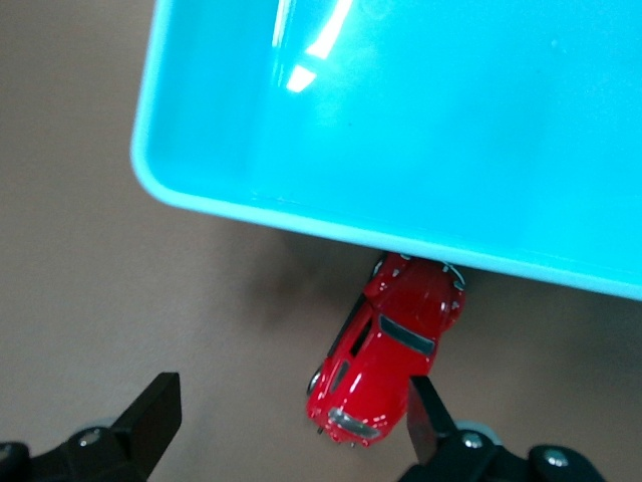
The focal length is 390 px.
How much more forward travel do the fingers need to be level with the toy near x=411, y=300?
About 3.3 cm, forward only.
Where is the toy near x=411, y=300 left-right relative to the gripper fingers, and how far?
From here, 5.5 cm right.
